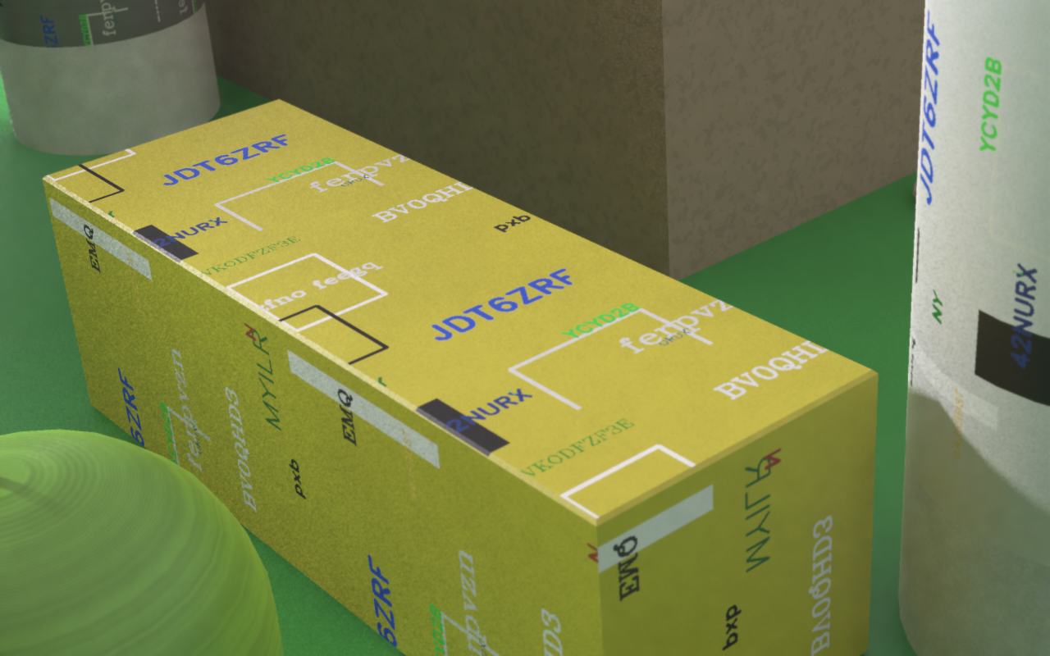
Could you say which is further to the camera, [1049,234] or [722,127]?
[722,127]

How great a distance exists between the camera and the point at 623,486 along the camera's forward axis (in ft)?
0.963

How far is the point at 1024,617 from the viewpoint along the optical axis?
318 mm

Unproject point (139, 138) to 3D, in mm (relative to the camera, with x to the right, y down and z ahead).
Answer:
(-136, -67, 616)

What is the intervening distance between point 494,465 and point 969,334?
0.282 feet

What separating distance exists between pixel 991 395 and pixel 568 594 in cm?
8.1

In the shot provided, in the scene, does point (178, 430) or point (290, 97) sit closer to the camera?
point (178, 430)

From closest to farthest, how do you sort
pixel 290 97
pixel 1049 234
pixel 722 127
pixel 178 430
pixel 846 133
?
pixel 1049 234 → pixel 178 430 → pixel 722 127 → pixel 846 133 → pixel 290 97

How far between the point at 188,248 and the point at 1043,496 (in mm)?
190

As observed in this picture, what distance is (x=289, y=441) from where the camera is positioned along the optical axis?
0.369 meters

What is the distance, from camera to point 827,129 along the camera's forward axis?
52.2 centimetres

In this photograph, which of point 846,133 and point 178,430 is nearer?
point 178,430

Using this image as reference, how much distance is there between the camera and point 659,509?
294 mm

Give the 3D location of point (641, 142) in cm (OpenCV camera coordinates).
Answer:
(3.2, -5.2, 48.8)

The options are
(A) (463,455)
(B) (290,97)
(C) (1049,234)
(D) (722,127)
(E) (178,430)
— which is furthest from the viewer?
(B) (290,97)

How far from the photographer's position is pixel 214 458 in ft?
1.331

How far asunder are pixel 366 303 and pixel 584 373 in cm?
5.5

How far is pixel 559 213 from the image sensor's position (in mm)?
531

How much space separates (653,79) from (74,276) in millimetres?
162

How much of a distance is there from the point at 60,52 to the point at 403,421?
32.5cm

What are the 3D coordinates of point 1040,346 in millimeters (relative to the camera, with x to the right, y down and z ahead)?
(86, 3, 292)

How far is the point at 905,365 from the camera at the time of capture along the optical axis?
0.452 meters

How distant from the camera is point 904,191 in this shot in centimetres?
54.5
